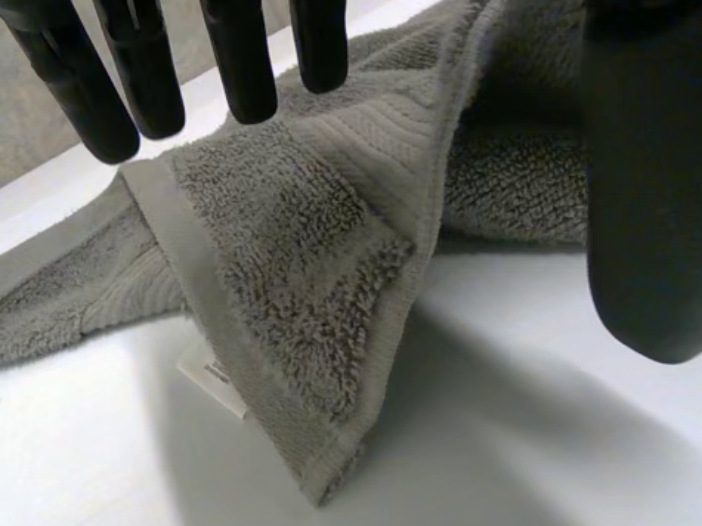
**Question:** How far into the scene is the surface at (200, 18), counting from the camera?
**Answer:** 62.4 cm

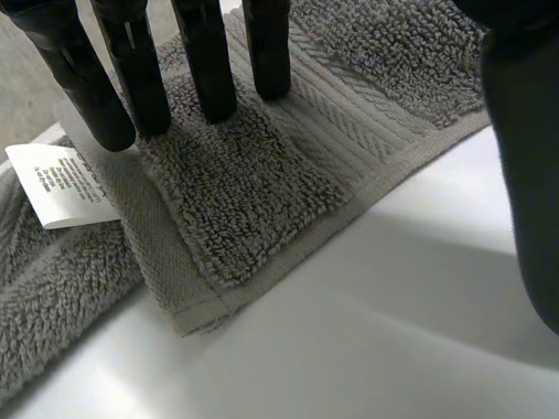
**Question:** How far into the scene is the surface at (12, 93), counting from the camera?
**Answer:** 54.7 cm

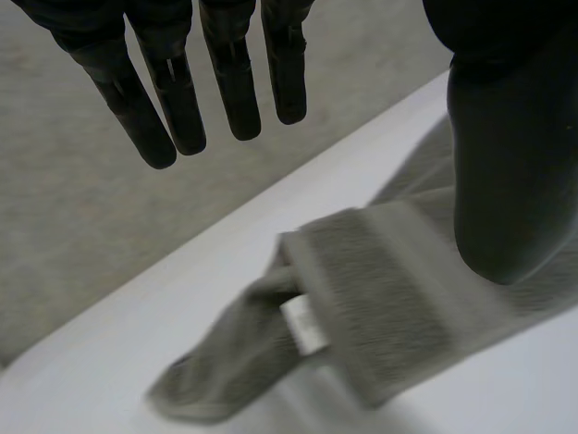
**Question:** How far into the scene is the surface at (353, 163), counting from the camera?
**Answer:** 68.6 cm

